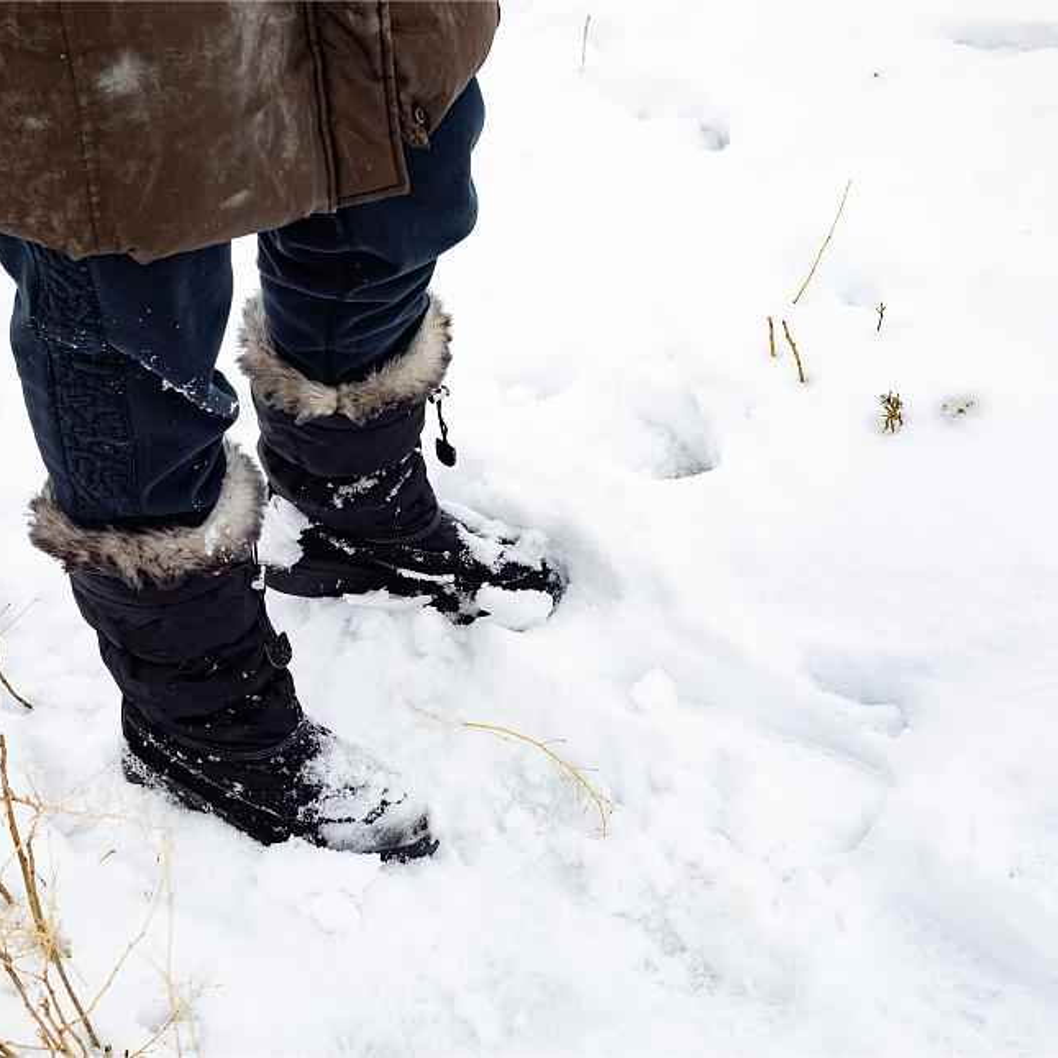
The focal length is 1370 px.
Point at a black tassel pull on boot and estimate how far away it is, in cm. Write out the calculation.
Position in the image: (383, 489)
Edges: (245, 307), (514, 627)
Size in the image = √((514 - 245)² + (627 - 307)²) = 418 px
Physical size ≈ 38.6 cm
Depth = focal length × physical size / size in the image = 1370 × 38.6 / 418 = 126.5 cm
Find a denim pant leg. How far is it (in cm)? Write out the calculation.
Position in the image: (371, 259)
Edges: (287, 356), (483, 104)
Size in the image = √((483 - 287)² + (356 - 104)²) = 319 px
Physical size ≈ 24.8 cm
Depth = focal length × physical size / size in the image = 1370 × 24.8 / 319 = 106.5 cm
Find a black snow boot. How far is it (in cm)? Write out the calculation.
Position in the image: (223, 681)
Edges: (48, 496), (387, 858)
Size in the image = √((387 - 48)² + (858 - 496)²) = 496 px
Physical size ≈ 39.9 cm
Depth = focal length × physical size / size in the image = 1370 × 39.9 / 496 = 110.2 cm
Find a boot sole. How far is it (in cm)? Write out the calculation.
Position in the image: (264, 835)
Edges: (120, 771), (433, 852)
Size in the image = √((433 - 120)² + (852 - 771)²) = 323 px
Physical size ≈ 27.5 cm
Depth = focal length × physical size / size in the image = 1370 × 27.5 / 323 = 116.6 cm
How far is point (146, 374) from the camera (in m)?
0.91
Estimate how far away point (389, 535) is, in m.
1.29
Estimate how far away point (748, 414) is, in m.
1.45
